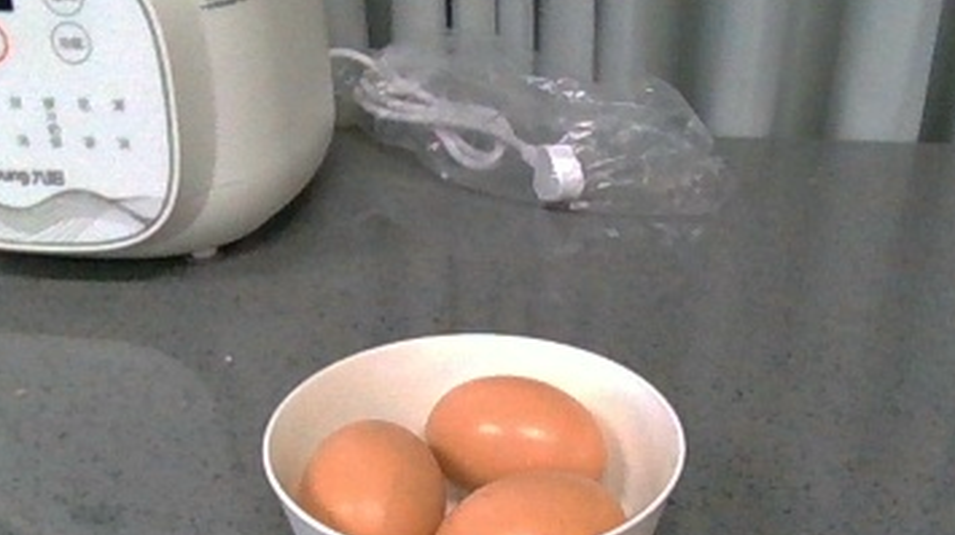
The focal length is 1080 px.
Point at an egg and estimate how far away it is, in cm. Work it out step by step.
Location: (372, 485)
Endpoints: (316, 452), (442, 514)
Apparent size = √((442 − 316)² + (514 − 452)²) = 140 px
True size ≈ 4.1 cm
Distance from the camera = focal length × true size / apparent size = 1080 × 4.1 / 140 = 31.6 cm
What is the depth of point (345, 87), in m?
0.695
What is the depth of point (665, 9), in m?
0.686
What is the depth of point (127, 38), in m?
0.432
